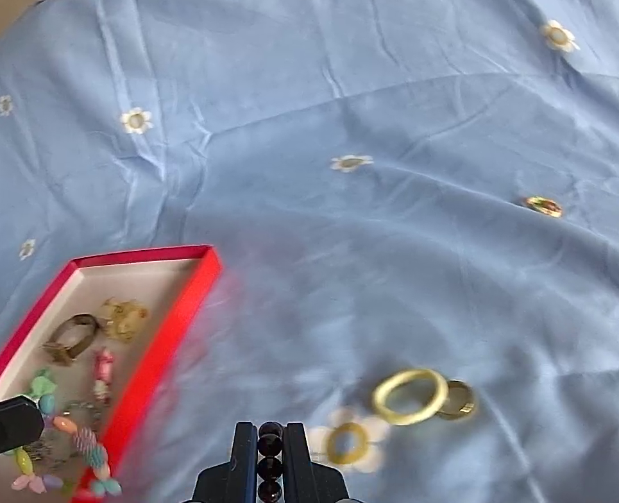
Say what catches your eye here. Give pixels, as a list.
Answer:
- yellow ring [408, 396]
- pastel bead bracelet [77, 457]

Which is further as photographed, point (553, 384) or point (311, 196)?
point (311, 196)

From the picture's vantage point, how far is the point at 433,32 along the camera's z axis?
43.1cm

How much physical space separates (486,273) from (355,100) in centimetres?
30.6

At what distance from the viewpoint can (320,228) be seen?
33.4 cm

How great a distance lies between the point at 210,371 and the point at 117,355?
102mm

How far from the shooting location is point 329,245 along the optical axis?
0.319 metres

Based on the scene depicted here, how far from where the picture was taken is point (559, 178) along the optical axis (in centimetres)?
31.7

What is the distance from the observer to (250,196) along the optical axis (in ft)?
1.404

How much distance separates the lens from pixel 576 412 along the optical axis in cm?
16.0

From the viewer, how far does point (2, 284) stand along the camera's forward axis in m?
0.546

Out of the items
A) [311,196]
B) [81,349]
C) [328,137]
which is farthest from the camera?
[328,137]

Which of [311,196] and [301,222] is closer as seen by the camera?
[301,222]

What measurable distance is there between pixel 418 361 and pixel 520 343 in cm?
6.4

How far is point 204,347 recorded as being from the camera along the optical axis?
28.3cm

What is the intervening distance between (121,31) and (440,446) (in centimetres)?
65.6

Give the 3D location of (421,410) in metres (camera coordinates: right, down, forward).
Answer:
(0.060, 0.079, 0.187)

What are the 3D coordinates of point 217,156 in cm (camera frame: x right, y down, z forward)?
(-12.0, -13.1, 51.6)
